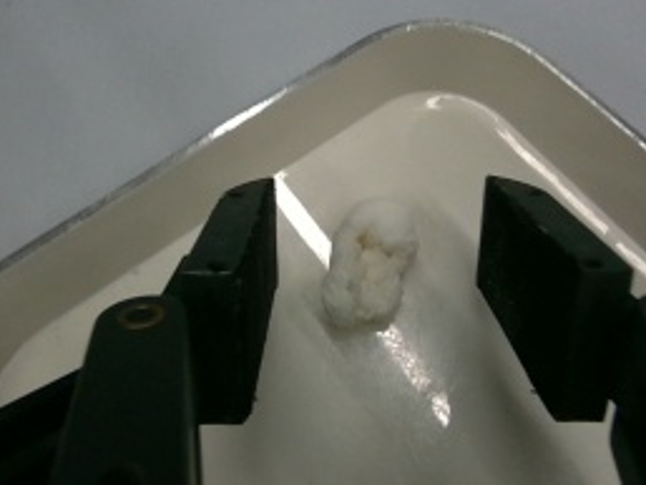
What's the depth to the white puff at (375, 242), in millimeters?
Approximately 109 millimeters.
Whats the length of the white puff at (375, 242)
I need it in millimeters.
Around 26 millimeters long.
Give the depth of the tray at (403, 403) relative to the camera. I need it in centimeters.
I'd say 11 centimeters.
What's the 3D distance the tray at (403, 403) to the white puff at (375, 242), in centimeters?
About 3 centimeters.
